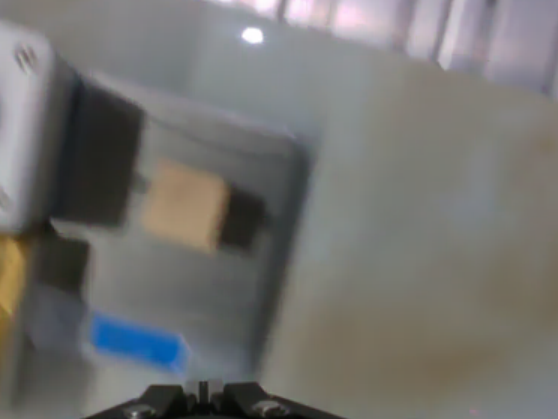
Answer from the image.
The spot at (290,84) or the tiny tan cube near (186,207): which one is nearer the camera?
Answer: the tiny tan cube near (186,207)
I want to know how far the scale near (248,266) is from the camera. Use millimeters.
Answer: roughly 319 mm
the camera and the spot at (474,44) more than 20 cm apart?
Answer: yep
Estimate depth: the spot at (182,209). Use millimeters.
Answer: roughly 279 mm
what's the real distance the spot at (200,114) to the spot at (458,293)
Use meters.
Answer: roughly 0.154 m
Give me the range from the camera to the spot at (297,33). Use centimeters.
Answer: roughly 33.3 cm
